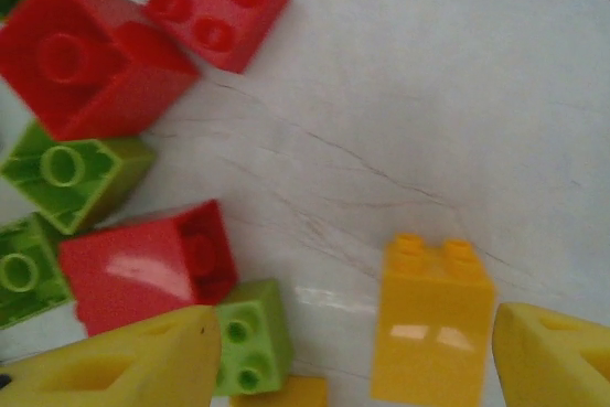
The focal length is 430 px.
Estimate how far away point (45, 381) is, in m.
0.06
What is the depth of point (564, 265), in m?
0.14
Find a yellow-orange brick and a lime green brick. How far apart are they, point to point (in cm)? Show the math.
Yellow-orange brick: at (430, 322), depth: about 11.9 cm
Lime green brick: at (252, 344), depth: about 14.0 cm
Gap in the image plane: about 5.6 cm
Depth gap = 14.0 - 11.9 = 2.1 cm
Straight-line distance = sqrt(gap in the image plane^2 + depth gap^2) = sqrt(5.6^2 + 2.1^2) = 6.0 cm
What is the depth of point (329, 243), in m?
0.15
